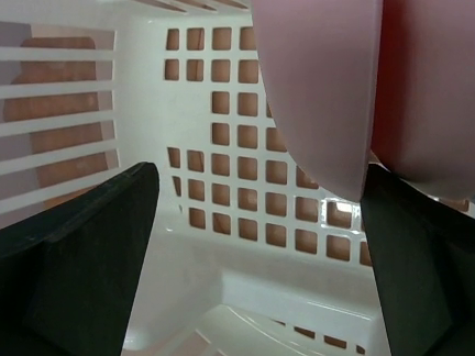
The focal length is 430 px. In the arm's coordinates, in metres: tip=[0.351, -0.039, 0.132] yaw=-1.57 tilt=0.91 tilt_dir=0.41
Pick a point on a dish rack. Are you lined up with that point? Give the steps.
Dish rack: pixel (89, 52)
Spot straight below the gripper: (359, 136)
Error right in the image ~ -0.176 m
Error up in the image ~ 0.056 m
Image right, in the arm's axes = (cos(yaw), sin(yaw)) = (cos(-1.57), sin(-1.57)) = (0.001, -1.000)
Image up, in the arm's axes = (-sin(yaw), cos(yaw)) = (1.000, 0.001)
Move = error right * image right + error up * image up = -0.176 * (0.001, -1.000) + 0.056 * (1.000, 0.001) = (0.056, 0.176) m
New position = tip + move = (0.351, -0.039) + (0.056, 0.176) = (0.407, 0.137) m
Distance to move = sqrt(0.056**2 + 0.176**2) = 0.185 m
Lined up (within 0.02 m)? 0.185 >= 0.02, so no
